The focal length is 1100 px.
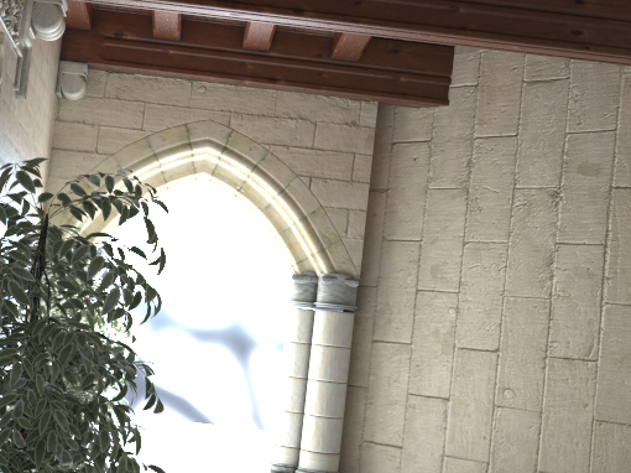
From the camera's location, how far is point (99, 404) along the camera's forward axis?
2.83 metres

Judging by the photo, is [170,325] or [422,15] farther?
[170,325]

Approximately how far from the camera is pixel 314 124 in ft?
24.2

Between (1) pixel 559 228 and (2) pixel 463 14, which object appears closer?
(2) pixel 463 14

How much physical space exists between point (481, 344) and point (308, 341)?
1.15 meters

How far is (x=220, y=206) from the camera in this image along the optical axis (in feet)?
29.9

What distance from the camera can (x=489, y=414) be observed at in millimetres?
6830

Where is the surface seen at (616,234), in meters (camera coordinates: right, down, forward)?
(1.72, -0.01, 6.53)

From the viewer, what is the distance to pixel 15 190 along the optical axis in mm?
5842

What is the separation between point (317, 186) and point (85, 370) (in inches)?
186

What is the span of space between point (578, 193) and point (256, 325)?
10.7ft

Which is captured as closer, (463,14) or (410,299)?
(463,14)

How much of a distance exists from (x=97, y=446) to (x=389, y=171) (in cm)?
502

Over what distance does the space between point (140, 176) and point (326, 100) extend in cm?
134

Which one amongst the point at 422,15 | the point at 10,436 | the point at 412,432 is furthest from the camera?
the point at 412,432

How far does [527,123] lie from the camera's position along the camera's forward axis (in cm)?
699

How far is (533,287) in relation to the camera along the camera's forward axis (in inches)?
267

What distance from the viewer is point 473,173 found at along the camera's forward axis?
23.5ft

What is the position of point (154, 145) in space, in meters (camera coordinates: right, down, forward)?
(-1.07, -0.60, 7.22)

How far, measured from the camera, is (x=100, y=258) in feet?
8.75

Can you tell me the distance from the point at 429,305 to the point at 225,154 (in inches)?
65.4

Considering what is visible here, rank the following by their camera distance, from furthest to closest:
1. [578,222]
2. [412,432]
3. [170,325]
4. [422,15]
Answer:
[170,325]
[412,432]
[578,222]
[422,15]

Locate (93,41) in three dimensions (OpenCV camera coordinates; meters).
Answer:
(-1.45, -1.27, 7.10)
